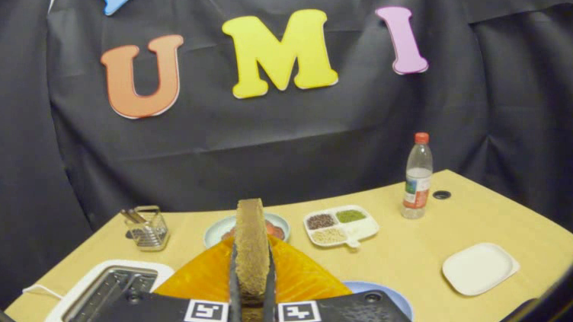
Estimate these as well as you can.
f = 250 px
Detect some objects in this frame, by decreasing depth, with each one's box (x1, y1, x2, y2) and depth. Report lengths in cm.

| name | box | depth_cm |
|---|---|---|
| yellow letter | [222, 9, 338, 99] | 76.9 |
| orange letter | [101, 35, 184, 119] | 75.6 |
| pink letter | [376, 7, 429, 75] | 74.6 |
| blue plate | [203, 212, 290, 248] | 53.5 |
| white divided tray | [303, 205, 379, 249] | 46.4 |
| plastic bottle | [401, 132, 433, 219] | 45.1 |

